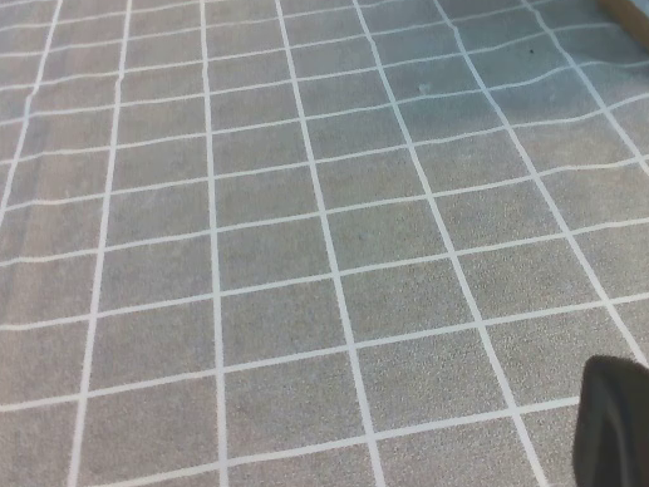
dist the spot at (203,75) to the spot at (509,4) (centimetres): 18.9
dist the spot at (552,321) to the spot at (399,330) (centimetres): 5.6
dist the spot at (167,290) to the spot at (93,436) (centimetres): 7.0
